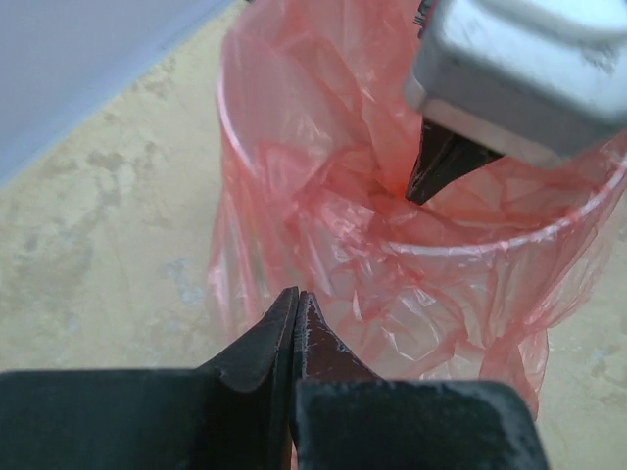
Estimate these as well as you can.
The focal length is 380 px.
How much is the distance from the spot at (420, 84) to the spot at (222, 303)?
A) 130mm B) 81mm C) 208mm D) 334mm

D

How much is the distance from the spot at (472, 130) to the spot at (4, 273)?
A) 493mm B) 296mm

A

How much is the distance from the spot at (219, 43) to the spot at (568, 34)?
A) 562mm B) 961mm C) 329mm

A

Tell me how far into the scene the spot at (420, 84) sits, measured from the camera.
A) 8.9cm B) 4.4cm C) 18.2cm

A

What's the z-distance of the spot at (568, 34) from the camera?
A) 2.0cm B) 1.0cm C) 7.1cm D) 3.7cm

C

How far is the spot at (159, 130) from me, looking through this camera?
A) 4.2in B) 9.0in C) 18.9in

C

